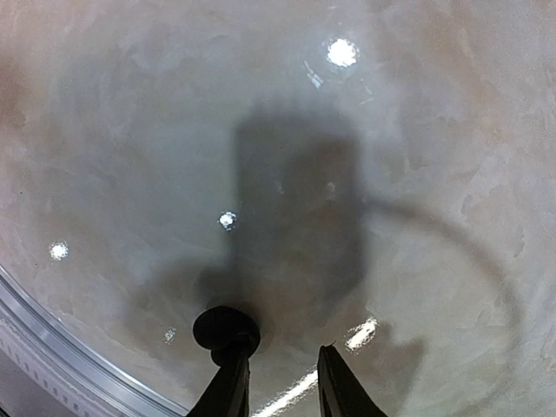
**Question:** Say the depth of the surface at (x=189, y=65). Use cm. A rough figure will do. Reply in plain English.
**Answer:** The distance between the lens and the surface at (x=189, y=65) is 8 cm.

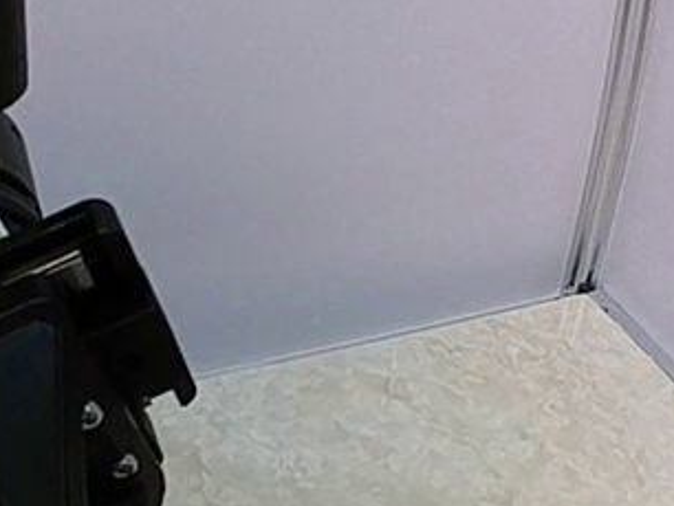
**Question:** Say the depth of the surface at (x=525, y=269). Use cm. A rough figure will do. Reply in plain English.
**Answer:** The distance between the lens and the surface at (x=525, y=269) is 87 cm.

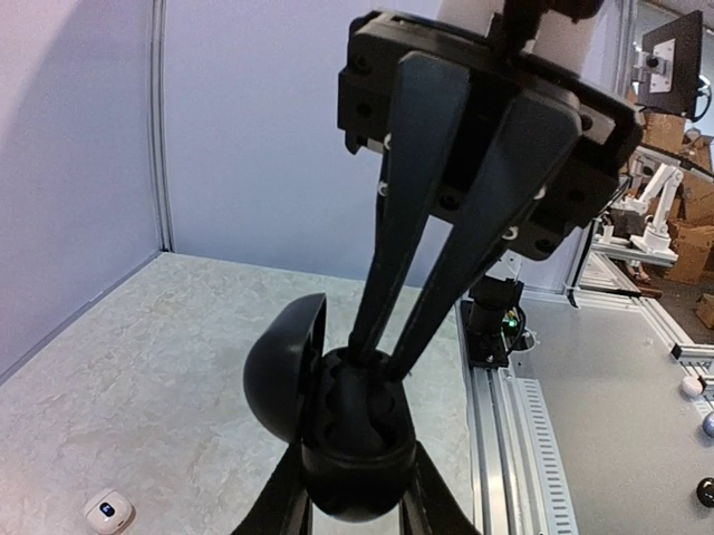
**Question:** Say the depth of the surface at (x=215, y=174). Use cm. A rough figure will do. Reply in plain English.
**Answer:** The distance between the lens and the surface at (x=215, y=174) is 84 cm.

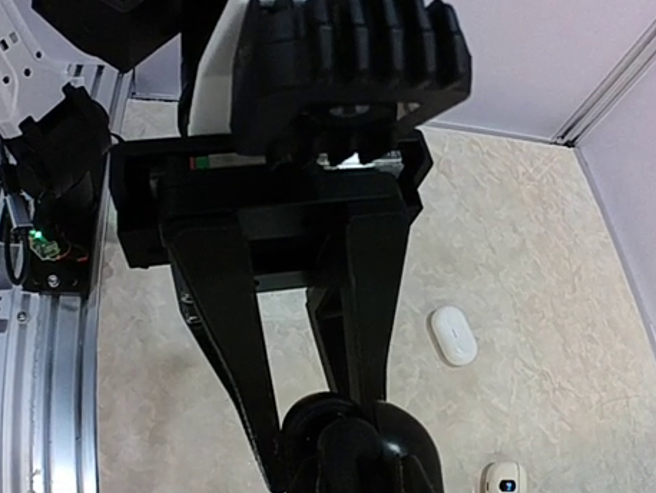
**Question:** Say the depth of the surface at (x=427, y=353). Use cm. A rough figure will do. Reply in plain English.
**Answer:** The distance between the lens and the surface at (x=427, y=353) is 50 cm.

